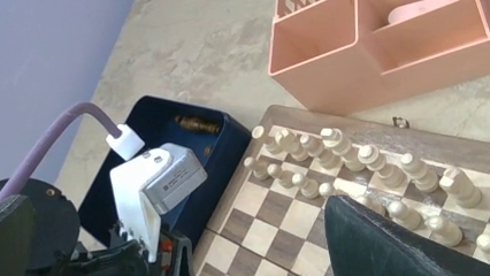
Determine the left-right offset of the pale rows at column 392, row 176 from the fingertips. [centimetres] Maybe 15.9 centimetres right.
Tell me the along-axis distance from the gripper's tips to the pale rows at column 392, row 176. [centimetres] Approximately 13.9 centimetres.
